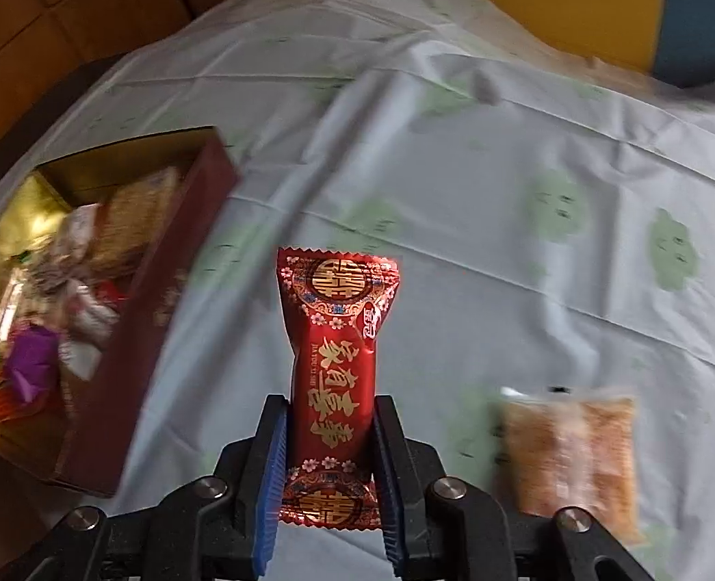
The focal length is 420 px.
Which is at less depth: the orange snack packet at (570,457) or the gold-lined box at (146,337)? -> the orange snack packet
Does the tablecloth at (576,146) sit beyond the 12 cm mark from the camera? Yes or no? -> yes
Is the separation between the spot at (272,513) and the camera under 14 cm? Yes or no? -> yes
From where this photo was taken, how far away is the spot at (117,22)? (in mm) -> about 833 mm
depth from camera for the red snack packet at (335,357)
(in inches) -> about 4.4 in
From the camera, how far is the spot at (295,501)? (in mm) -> about 101 mm
